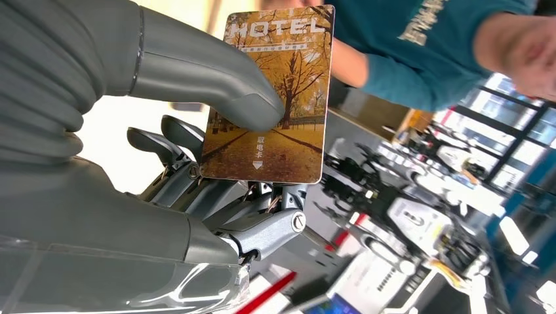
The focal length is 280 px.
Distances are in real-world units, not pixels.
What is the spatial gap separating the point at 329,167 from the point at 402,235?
0.81 meters

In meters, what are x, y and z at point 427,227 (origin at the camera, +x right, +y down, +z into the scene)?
(1.014, 0.450, 1.895)

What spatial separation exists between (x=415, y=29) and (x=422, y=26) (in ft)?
0.05

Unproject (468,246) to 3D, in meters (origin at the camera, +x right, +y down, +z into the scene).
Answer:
(1.265, 0.568, 1.853)

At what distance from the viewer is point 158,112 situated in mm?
392

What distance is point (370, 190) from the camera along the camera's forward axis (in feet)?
7.13

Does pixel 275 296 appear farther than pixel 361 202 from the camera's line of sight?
No

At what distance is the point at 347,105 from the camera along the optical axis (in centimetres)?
307.6

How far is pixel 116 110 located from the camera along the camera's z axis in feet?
1.13

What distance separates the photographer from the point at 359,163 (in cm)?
233.3

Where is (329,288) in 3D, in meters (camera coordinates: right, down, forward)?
(0.212, 0.522, 1.151)

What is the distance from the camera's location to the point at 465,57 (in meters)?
0.67

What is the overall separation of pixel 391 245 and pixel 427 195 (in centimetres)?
47.7

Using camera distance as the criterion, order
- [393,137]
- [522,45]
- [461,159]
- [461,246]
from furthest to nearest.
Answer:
[461,159] > [393,137] > [461,246] > [522,45]

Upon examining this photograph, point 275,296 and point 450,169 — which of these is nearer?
point 275,296

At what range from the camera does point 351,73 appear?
665mm

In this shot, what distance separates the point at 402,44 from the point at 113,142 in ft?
2.29

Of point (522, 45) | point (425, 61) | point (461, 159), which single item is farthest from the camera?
point (461, 159)

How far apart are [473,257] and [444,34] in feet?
5.55

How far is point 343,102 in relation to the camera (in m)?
3.06

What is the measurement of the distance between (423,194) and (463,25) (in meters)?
1.72

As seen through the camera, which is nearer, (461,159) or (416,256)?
(416,256)

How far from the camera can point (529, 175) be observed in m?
4.04
